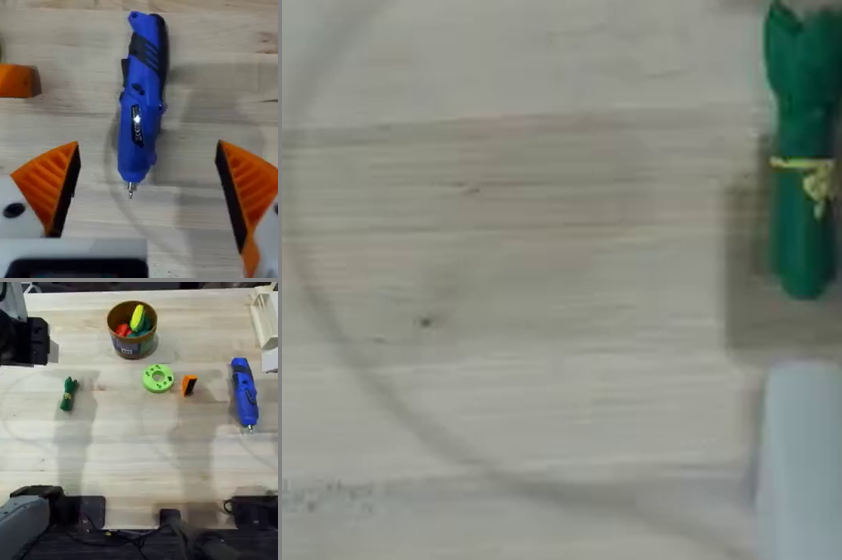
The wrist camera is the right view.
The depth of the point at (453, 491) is 399 millimeters.
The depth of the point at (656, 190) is 377 millimeters.
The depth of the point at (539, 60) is 382 millimeters.
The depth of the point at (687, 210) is 376 millimeters.
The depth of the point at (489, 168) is 388 millimeters.
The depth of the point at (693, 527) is 383 millimeters.
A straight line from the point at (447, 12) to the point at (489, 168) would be 59 millimeters long.
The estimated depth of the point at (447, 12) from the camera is 388 millimeters.
